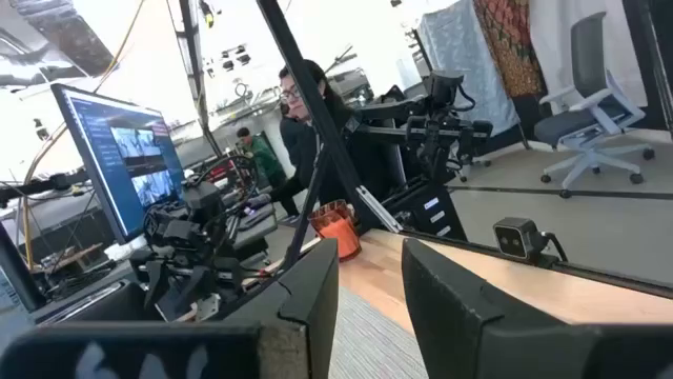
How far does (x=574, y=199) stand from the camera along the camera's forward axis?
2449 millimetres

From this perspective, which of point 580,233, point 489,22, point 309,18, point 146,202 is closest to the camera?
point 146,202

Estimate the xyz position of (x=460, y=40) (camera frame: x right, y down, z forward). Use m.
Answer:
(1.218, -1.543, 3.423)

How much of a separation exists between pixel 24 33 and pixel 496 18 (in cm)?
381.8

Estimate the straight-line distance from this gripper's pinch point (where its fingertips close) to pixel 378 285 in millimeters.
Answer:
452

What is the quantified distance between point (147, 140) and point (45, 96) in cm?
305.6

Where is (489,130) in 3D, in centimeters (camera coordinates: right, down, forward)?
(33.2, -14.0, 75.2)

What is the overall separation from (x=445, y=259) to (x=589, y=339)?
5.2 centimetres

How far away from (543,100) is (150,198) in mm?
3307

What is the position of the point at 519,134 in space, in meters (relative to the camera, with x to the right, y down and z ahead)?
(2.028, -0.664, 3.807)

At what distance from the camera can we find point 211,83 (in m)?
3.979

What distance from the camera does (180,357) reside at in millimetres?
36

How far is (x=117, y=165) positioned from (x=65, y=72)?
9.296 ft

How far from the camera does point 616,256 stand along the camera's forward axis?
68.37 inches

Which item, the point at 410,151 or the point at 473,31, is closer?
the point at 410,151

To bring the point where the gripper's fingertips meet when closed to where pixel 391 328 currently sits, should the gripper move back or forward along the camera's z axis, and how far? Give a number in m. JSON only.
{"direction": "forward", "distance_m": 0.316}

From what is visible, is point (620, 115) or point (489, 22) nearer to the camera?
point (620, 115)

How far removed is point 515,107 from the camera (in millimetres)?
3484

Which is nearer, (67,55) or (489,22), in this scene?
(67,55)

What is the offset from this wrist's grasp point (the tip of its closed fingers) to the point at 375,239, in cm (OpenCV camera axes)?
(6.7, 7.9, 61.8)

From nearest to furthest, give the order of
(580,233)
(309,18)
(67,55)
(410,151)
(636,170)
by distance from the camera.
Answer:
(410,151) < (580,233) < (636,170) < (67,55) < (309,18)

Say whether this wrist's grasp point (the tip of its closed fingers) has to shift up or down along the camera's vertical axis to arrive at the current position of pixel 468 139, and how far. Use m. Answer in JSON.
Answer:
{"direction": "up", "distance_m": 0.138}

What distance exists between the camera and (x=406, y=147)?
0.850 meters

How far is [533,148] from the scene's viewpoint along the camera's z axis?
152.31 inches

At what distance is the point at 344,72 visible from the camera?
3.856 m

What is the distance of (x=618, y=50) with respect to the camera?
2530mm

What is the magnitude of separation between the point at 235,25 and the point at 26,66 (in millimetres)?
1898
